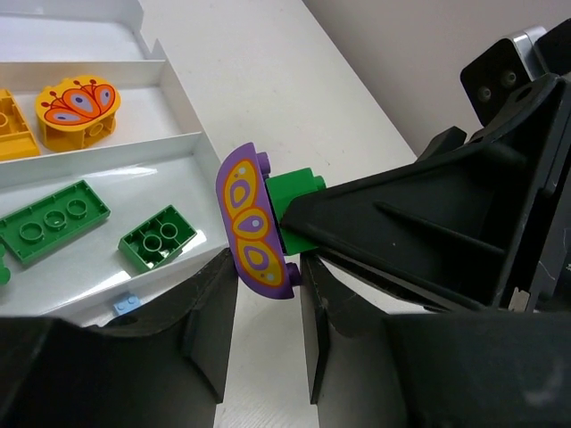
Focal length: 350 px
Which of the green brick near 157,241 or the orange butterfly brick near 76,111 has the larger y coordinate if y increases downward in the image?
A. the orange butterfly brick
B. the green brick
B. the green brick
To set a cup down as far from the orange butterfly brick near 76,111 as possible, which side of the image should it go on, left or right?
A. left
B. right
B. right
Viewing this photo on a small screen that starts at the top and scrolls down, which of the green brick near 157,241 or the orange butterfly brick near 76,111 comes into view last?
A. the orange butterfly brick
B. the green brick
B. the green brick
